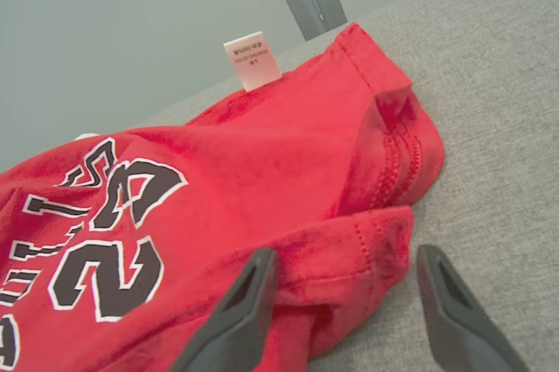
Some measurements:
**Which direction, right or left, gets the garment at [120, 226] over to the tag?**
Right

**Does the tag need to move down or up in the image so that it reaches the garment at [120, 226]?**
Down

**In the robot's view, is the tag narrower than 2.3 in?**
Yep

